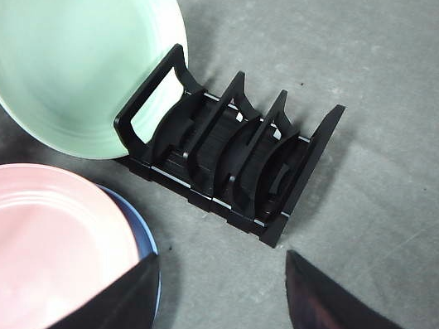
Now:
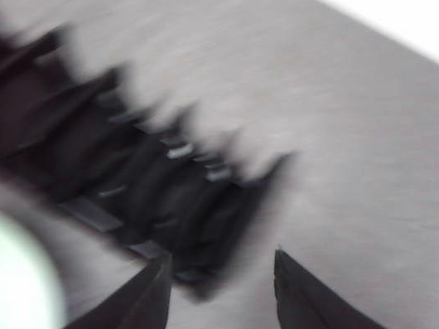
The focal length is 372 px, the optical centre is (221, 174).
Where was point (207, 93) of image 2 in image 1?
[268, 56]
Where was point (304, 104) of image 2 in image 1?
[366, 55]
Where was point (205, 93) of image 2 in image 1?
[266, 56]
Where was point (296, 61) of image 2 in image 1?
[356, 13]
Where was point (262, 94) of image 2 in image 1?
[322, 51]
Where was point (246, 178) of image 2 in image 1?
[311, 133]
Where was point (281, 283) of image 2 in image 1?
on the gripper
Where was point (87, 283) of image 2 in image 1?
[178, 229]
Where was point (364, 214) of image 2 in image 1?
[431, 160]
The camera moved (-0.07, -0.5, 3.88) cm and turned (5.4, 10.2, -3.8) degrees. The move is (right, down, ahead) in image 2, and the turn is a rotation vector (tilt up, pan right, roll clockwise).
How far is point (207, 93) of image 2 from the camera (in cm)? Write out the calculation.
Match in image 1: (268, 56)
Lens distortion: small
Without the rotation = (268, 56) rotated by (-5.4, -10.2, 3.8) degrees = (207, 95)
Disparity in y = 95 - 93 = 2 px, too small to triangulate
Depth by eye ≈ 41.8 cm
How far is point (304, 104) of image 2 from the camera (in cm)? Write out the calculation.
Match in image 1: (366, 55)
Lens distortion: small
Without the rotation = (366, 55) rotated by (-5.4, -10.2, 3.8) degrees = (297, 105)
Disparity in x = 297 - 304 = -7 px, too small to triangulate
Depth by eye ≈ 44.3 cm
